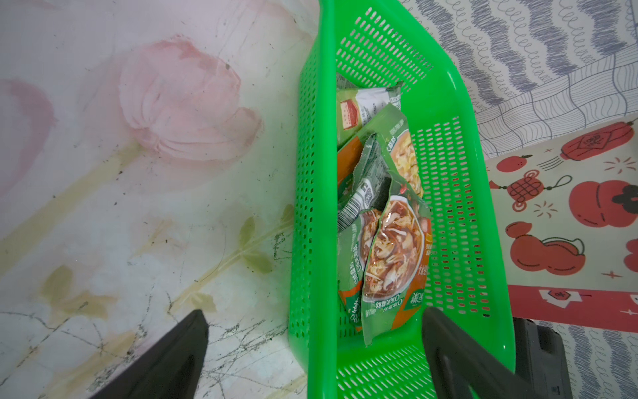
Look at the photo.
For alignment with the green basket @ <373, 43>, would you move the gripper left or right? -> Right.
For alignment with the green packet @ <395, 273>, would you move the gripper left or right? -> Right.
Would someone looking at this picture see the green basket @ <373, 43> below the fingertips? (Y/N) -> N.
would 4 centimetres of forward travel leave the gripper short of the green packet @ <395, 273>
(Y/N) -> Y.
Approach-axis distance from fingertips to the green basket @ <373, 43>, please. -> 24.9 centimetres.
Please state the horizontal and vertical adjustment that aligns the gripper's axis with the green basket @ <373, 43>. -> 6.9 centimetres right, then 11.8 centimetres up.
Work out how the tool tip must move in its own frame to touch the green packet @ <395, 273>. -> 8.1 centimetres right, then 8.0 centimetres down, then 10.5 centimetres forward.
